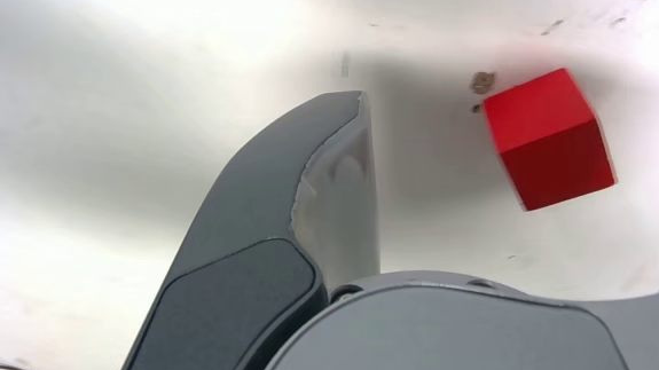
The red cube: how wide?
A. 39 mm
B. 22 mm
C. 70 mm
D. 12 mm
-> A
